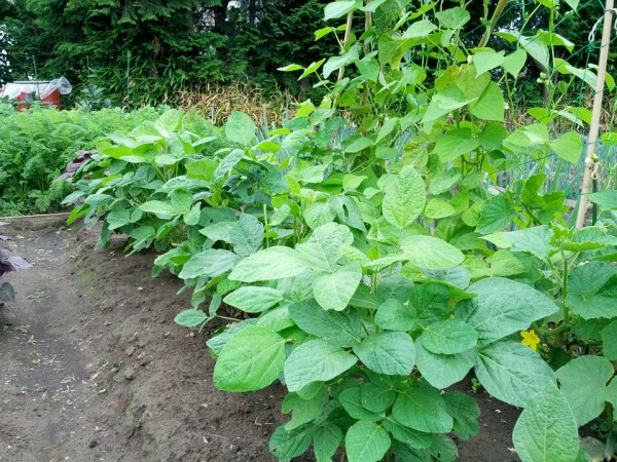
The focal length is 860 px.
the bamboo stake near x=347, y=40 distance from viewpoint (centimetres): 374.8
